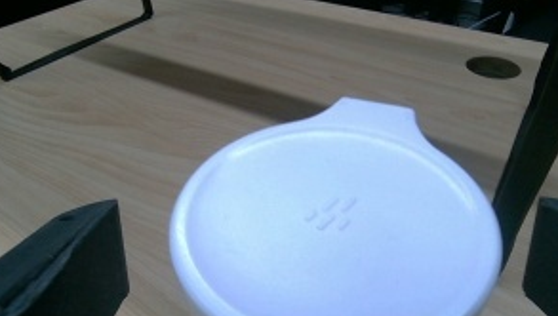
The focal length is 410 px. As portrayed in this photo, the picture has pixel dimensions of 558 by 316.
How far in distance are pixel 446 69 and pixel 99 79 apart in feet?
1.030

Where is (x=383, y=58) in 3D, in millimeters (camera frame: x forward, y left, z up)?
(396, -99, 94)

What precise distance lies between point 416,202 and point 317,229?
0.058ft

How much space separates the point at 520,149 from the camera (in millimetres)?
139

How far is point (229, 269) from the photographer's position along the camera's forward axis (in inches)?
2.34

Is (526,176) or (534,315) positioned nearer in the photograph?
(526,176)

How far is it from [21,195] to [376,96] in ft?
0.872

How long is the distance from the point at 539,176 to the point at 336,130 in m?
0.097

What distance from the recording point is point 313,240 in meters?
0.063

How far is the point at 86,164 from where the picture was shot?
285 mm

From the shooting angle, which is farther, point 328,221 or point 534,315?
point 534,315

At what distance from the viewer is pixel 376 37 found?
1.425ft

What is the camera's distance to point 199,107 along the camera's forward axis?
0.338 metres

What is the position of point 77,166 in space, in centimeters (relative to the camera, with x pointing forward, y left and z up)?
(28.4, 13.8, -0.6)

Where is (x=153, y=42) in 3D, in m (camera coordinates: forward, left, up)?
(0.446, 0.132, 0.121)

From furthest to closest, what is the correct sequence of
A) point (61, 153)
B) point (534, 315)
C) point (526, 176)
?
point (61, 153) > point (534, 315) > point (526, 176)

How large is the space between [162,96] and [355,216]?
315mm

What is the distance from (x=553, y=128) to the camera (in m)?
0.127

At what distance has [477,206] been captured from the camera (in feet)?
0.220

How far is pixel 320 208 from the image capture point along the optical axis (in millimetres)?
68

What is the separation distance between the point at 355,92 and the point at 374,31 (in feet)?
0.439

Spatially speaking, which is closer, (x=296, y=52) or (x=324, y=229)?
(x=324, y=229)

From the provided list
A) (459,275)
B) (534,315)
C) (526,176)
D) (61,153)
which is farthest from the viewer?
(61,153)
